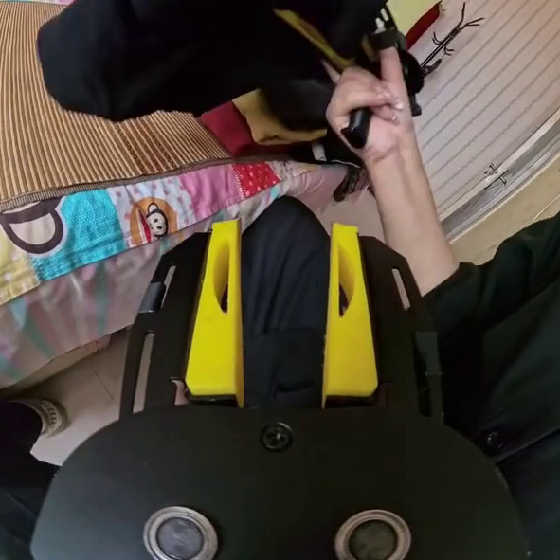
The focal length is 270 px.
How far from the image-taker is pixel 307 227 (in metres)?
0.458

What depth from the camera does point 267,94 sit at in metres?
0.382

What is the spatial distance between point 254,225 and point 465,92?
222.3cm

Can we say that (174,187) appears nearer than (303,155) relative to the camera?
Yes

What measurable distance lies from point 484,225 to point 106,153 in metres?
1.544

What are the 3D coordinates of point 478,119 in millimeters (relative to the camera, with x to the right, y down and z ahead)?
(1590, -1186, 1482)

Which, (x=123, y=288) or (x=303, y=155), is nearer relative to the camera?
(x=123, y=288)

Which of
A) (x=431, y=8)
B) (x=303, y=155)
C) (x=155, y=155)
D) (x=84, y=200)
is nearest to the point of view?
(x=84, y=200)

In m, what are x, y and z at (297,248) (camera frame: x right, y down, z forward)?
(0.028, -0.051, 0.438)

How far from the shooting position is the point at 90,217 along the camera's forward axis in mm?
266

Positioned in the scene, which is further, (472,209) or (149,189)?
(472,209)

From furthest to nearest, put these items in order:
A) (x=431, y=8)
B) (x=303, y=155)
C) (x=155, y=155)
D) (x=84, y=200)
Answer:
(x=431, y=8)
(x=303, y=155)
(x=155, y=155)
(x=84, y=200)

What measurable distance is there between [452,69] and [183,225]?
2378 mm

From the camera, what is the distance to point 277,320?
1.349 ft

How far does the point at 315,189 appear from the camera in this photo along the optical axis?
64.2cm

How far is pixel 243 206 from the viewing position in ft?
1.437

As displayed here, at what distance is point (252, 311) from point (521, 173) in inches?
67.34

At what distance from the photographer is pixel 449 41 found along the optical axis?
3.843ft

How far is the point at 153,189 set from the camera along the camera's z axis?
1.073 ft

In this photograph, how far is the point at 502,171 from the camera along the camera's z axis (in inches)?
43.88

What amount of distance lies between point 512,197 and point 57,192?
1.739 m

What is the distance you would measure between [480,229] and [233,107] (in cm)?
134.2

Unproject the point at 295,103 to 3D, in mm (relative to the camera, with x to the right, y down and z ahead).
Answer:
(25, -308, 403)
